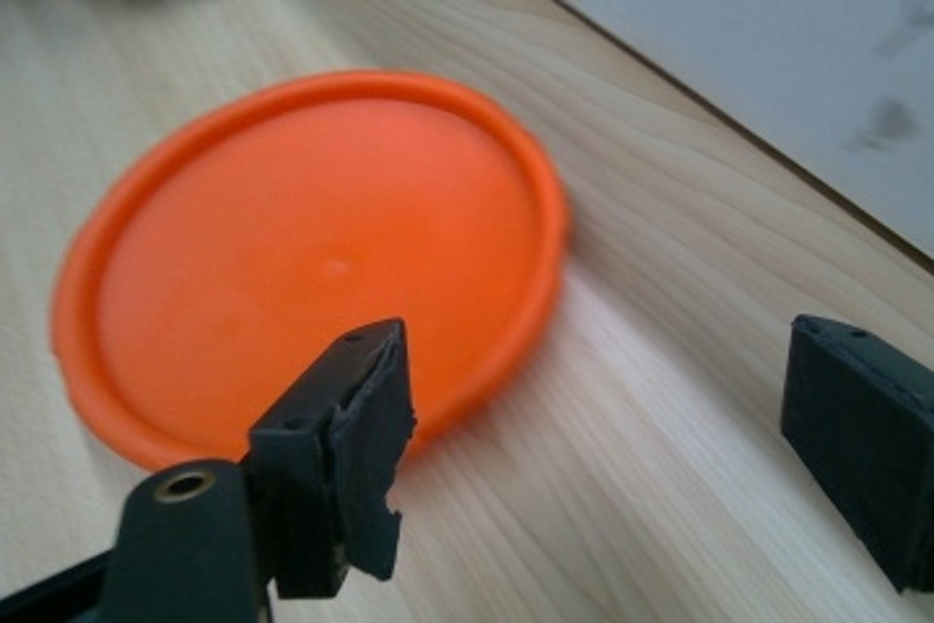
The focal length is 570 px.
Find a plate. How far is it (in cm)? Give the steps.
Location: (317, 260)
Edge pixels: (64, 277), (562, 261)
Apparent span = √((562 − 64)² + (277 − 261)²) = 498 px
Real span ≈ 15.3 cm
Distance = focal length × real span / apparent span = 570 × 15.3 / 498 = 17.5 cm
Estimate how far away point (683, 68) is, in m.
0.211
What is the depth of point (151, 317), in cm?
16.9
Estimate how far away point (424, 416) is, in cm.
14.9
